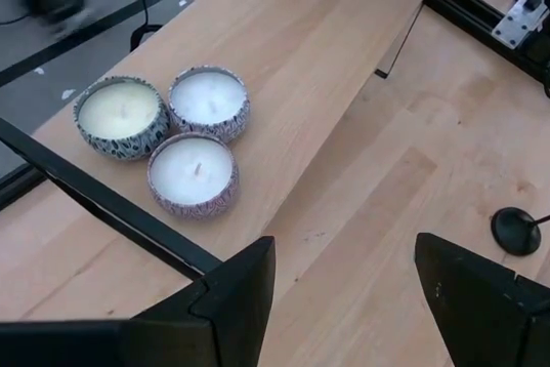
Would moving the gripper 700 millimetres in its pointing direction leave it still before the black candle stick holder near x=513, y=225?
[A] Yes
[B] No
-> [B]
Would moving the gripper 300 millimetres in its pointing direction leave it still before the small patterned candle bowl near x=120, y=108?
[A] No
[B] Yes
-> [A]
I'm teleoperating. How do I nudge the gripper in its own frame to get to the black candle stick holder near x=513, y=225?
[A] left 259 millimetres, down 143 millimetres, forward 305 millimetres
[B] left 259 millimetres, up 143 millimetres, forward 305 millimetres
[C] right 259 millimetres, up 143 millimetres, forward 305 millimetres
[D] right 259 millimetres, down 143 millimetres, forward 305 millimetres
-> [D]
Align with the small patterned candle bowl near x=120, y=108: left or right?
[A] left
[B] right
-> [A]
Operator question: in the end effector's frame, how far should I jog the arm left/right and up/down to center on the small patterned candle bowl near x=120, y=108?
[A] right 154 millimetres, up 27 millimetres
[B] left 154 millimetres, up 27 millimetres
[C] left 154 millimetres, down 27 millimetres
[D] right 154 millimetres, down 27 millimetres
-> [B]
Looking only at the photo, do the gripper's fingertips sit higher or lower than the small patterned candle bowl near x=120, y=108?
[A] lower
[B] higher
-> [A]
